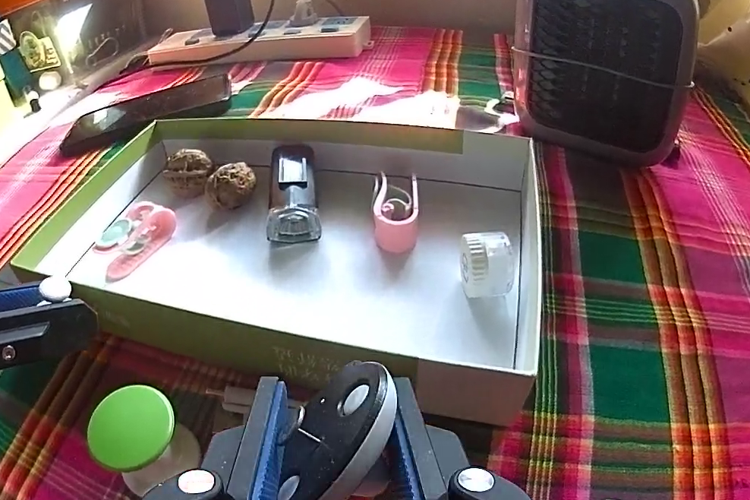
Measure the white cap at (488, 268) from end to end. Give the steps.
True size ~ 2.7 cm
Edges: (486, 233), (490, 298)
Apparent size = sqrt((490 - 486)**2 + (298 - 233)**2) = 65 px
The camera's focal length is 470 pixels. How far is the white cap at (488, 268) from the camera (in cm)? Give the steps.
Depth = focal length * true size / apparent size = 470 * 2.7 / 65 = 19.5 cm
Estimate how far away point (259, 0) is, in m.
0.565
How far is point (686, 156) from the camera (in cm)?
26.6
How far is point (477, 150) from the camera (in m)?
0.234
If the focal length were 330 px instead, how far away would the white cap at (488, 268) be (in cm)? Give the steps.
Depth = focal length * true size / apparent size = 330 * 2.7 / 65 = 13.7 cm
